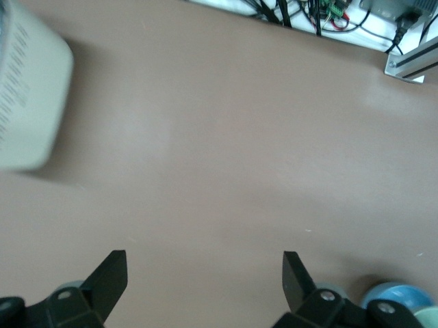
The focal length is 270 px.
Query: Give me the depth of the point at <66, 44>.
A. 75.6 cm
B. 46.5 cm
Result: B. 46.5 cm
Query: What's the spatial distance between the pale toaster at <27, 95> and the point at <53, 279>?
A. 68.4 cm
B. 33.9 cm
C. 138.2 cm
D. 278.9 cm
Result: B. 33.9 cm
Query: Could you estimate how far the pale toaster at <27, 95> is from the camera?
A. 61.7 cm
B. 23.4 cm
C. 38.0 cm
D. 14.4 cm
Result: C. 38.0 cm
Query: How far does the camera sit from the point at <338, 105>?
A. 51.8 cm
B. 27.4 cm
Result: A. 51.8 cm
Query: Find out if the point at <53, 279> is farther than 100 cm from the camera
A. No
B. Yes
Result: A. No
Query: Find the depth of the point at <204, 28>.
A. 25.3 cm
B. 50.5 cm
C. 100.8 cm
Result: B. 50.5 cm
